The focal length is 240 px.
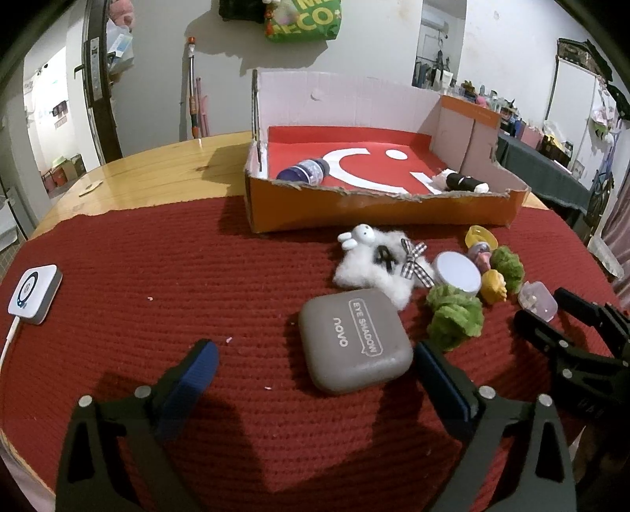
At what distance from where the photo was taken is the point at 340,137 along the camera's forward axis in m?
0.31

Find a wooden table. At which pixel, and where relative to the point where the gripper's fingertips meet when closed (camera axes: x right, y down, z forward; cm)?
(157, 173), offset (-22.7, -17.8, 14.1)

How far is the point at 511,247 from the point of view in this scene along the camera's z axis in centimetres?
19.0

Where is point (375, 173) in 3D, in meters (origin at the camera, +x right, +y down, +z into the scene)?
(0.068, -0.114, 0.255)

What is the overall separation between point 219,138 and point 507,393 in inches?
20.08

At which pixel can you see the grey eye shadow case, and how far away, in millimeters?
(354, 340), 104 millimeters

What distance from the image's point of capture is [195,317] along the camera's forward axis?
0.420ft

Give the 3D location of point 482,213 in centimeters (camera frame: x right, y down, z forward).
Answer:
(15.4, -5.5, 17.9)

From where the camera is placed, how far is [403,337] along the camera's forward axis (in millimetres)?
106

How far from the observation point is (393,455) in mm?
84

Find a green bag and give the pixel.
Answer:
[303, 19]

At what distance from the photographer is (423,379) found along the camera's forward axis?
9.7 centimetres

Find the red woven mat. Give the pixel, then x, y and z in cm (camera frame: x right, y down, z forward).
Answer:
(157, 275), at (-11.2, 0.2, 14.6)

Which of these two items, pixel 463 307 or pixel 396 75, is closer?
pixel 463 307

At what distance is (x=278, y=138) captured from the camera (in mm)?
299

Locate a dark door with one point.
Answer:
(98, 86)

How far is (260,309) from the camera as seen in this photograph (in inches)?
5.28

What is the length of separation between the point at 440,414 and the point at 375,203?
12.5cm

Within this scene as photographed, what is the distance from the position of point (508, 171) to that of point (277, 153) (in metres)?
0.29

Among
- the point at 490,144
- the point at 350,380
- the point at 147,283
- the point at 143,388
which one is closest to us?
the point at 143,388

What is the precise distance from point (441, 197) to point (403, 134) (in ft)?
0.82

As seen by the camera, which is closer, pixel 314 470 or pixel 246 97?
pixel 314 470
